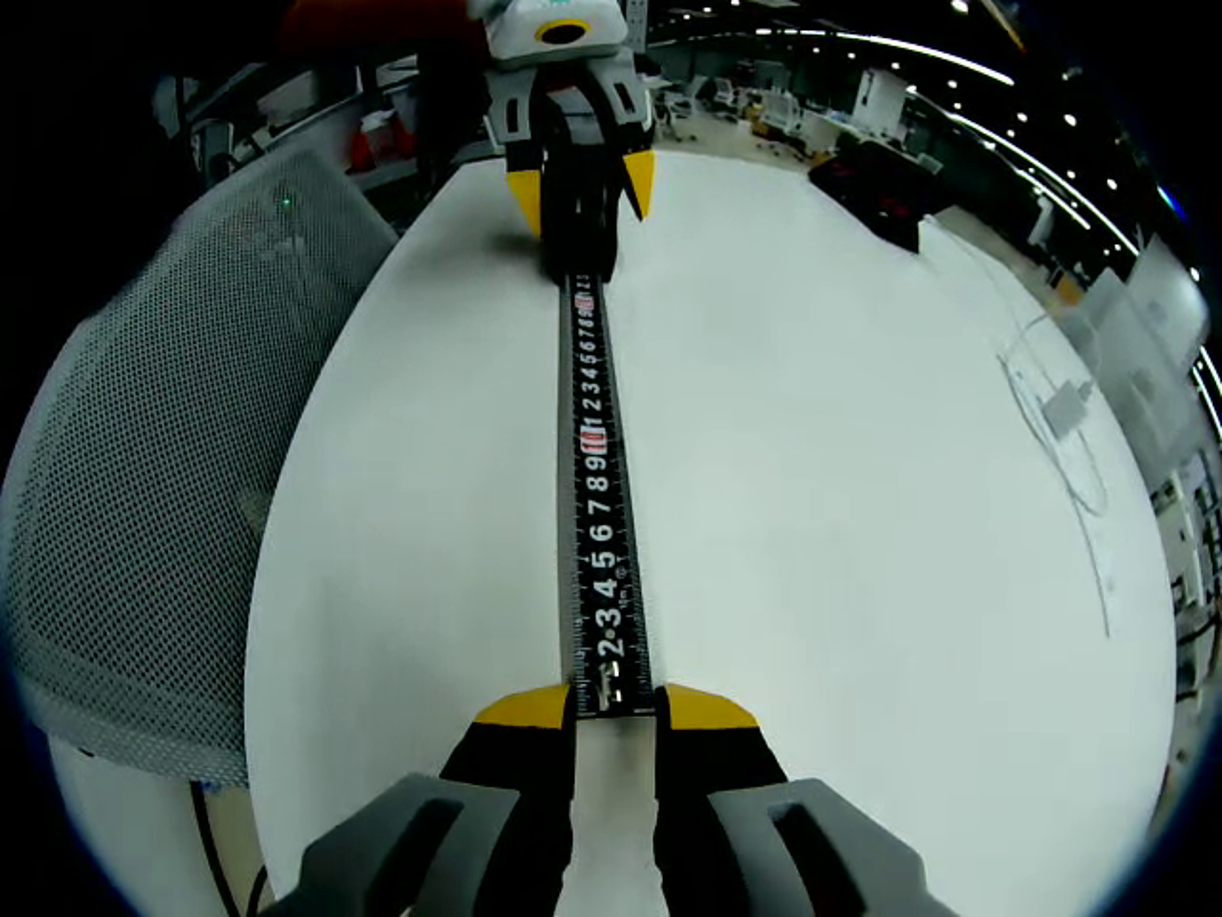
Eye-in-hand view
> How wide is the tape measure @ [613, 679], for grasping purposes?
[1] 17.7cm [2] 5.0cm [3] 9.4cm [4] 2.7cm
[4] 2.7cm
